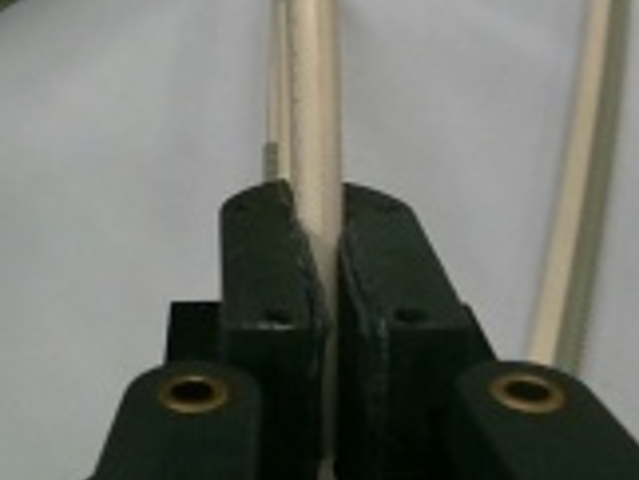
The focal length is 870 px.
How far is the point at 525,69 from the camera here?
0.931 feet

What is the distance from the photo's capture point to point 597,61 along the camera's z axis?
10.85 inches

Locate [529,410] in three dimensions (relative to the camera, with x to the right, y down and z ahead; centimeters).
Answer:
(1.6, 1.3, 7.1)

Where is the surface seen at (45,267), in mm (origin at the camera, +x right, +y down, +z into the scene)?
(-89, 9, 272)

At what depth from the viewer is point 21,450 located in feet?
0.765

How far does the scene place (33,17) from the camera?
1.177 ft

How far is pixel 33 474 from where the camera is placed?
0.228 meters

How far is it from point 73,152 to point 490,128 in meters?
0.144

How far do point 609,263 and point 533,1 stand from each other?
112 millimetres

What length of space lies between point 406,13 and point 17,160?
151mm

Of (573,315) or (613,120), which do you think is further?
(613,120)

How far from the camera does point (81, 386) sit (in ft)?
0.794

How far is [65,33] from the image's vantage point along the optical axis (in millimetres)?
347

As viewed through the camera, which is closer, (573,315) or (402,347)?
(402,347)

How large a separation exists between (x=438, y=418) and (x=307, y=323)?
0.046ft

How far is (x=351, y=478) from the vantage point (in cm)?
8.3

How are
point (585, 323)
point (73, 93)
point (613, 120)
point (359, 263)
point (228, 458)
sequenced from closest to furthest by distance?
point (228, 458) < point (359, 263) < point (585, 323) < point (613, 120) < point (73, 93)

